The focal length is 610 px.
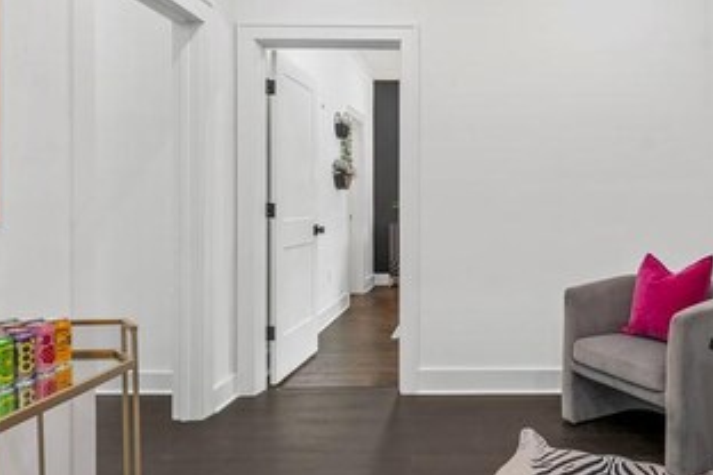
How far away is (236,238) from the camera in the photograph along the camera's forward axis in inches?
148

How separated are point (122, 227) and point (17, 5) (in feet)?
6.09

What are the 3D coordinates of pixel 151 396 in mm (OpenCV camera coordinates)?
(-1097, 891, 3856)

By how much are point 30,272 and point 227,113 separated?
1.71 metres

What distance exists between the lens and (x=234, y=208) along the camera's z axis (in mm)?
3737

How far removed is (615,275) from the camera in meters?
3.41

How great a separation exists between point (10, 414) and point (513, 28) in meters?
2.98

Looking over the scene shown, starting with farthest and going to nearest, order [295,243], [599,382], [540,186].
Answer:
[295,243]
[540,186]
[599,382]

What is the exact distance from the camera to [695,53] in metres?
3.24

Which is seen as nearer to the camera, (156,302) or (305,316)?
(156,302)

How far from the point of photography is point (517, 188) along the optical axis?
3492mm

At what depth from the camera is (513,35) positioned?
11.3 ft

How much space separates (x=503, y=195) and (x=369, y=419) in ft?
4.73

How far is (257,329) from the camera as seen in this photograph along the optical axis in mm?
3777

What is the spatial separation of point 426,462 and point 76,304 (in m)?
1.49

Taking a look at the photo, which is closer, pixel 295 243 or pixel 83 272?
pixel 83 272

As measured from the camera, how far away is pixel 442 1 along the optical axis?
138 inches

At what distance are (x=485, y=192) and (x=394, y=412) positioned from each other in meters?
1.33

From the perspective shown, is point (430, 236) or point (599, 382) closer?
point (599, 382)

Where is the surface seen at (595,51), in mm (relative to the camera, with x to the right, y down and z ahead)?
(1410, -1099, 3355)

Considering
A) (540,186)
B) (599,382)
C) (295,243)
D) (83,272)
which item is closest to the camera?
(83,272)

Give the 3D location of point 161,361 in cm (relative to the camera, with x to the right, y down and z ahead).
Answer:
(-105, 70, 385)

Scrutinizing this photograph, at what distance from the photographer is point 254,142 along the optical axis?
3725 millimetres
